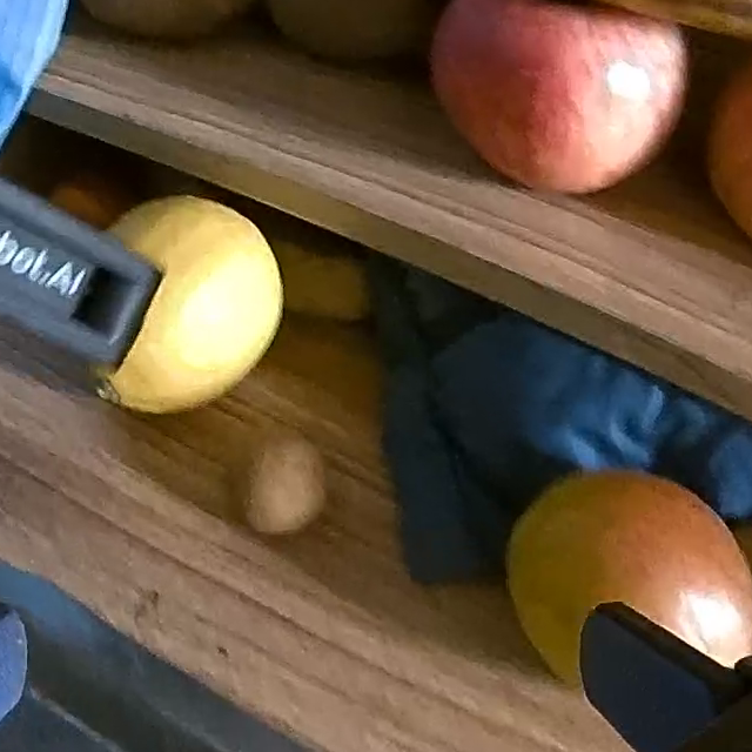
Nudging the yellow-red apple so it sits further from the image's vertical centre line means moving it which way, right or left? right
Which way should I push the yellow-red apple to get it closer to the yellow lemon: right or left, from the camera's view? left
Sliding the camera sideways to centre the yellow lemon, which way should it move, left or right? left
